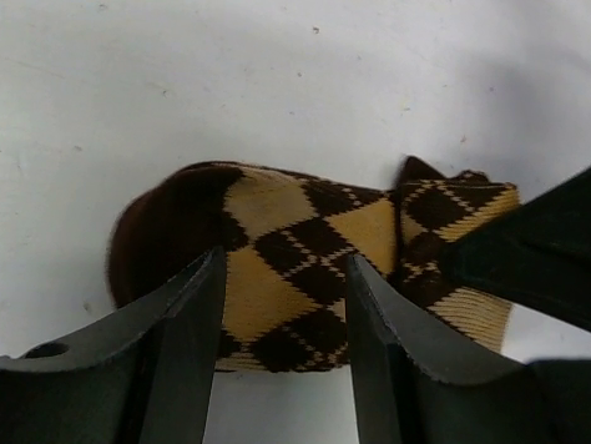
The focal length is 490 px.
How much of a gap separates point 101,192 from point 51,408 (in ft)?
0.39

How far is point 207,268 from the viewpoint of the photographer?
12.8 cm

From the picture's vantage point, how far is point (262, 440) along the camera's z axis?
0.19 metres

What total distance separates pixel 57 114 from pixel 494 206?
160 millimetres

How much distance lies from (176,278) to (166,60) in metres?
0.09

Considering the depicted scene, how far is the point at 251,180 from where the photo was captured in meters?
0.18

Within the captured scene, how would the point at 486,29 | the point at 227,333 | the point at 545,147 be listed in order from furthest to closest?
the point at 545,147 → the point at 486,29 → the point at 227,333

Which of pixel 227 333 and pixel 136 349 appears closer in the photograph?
pixel 136 349

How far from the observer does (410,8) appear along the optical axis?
0.791 ft

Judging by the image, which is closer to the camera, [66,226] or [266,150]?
[66,226]

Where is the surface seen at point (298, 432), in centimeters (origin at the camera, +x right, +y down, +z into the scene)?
(0.1, 8.5, 20.0)

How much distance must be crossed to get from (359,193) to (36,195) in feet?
0.40

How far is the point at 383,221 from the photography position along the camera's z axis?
209 mm

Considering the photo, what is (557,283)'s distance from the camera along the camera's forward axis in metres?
0.17

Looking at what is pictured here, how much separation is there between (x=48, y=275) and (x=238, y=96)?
0.09m

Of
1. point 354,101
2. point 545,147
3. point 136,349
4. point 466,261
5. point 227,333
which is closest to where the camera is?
point 136,349

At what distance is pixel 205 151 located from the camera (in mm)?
180

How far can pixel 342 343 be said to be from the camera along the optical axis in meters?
0.19

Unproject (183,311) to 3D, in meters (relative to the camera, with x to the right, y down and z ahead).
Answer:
(-0.023, 0.019, 0.103)

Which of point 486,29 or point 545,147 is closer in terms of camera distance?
point 486,29

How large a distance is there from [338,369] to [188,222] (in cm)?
9.4

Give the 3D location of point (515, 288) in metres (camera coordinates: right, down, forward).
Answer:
(0.083, 0.025, 0.183)

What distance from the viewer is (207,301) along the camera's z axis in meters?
0.13
